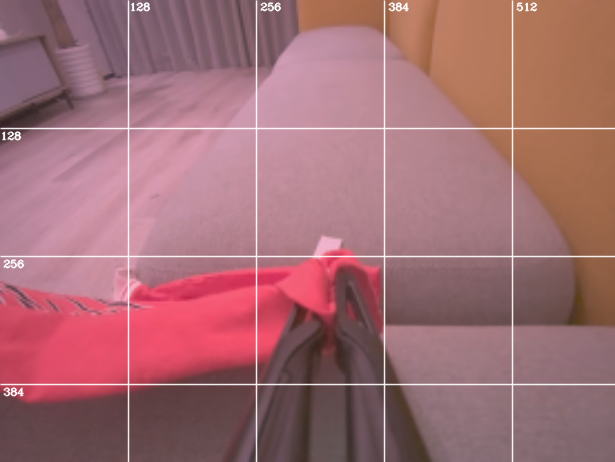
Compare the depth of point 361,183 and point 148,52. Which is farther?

point 148,52

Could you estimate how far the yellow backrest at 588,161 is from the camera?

355 mm

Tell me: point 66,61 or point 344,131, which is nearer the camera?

point 344,131

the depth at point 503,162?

480 mm

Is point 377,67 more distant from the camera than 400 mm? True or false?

true

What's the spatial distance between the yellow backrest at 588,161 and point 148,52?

3845 mm

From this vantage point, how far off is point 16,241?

1075 mm

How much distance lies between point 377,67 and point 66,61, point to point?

2656 mm

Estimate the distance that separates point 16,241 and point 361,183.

1234 mm

